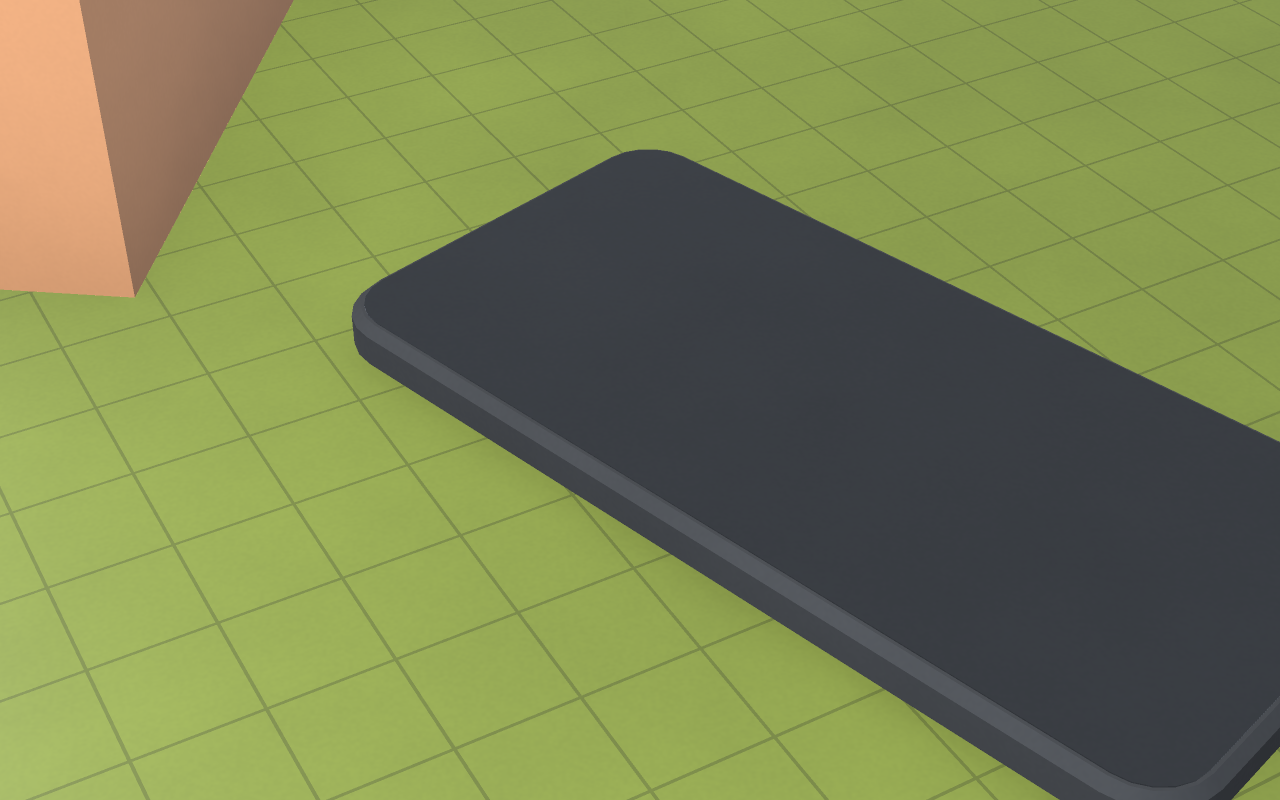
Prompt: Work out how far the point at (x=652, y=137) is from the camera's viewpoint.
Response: 353 mm

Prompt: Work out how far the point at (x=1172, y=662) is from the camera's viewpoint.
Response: 236 mm

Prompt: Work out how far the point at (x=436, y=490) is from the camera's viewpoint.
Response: 274 mm

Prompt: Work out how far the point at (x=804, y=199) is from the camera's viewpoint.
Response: 336 mm

